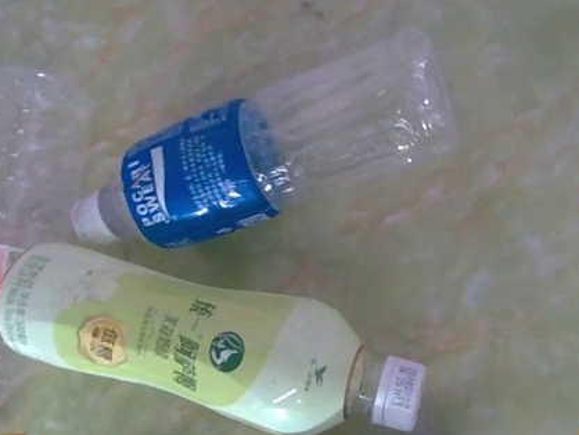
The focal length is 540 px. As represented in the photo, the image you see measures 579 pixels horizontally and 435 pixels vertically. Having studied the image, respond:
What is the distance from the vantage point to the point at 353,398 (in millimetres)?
230

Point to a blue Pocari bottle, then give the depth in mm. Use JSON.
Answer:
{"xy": [208, 180], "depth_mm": 259}

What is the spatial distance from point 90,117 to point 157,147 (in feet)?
0.401

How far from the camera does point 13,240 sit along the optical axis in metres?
0.302

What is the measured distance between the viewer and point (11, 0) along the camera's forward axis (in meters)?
0.420

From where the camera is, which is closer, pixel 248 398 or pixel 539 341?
pixel 248 398

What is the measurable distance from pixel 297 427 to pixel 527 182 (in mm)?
163

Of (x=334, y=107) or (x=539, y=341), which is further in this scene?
(x=334, y=107)

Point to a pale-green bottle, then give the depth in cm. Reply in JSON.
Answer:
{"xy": [180, 347], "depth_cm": 24.2}

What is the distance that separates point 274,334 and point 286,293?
67 mm

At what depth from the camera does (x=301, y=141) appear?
30.0cm

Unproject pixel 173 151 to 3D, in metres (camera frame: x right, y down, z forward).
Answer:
(-0.057, -0.032, 0.267)

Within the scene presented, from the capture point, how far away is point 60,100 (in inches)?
14.34

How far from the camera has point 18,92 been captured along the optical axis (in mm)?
325

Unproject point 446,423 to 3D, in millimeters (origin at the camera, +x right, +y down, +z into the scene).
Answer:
(76, 99, 254)

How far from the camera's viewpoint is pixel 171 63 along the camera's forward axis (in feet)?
1.171

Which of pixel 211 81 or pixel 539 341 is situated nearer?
pixel 539 341

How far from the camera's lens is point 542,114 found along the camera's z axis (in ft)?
0.898

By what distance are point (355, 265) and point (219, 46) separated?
167mm
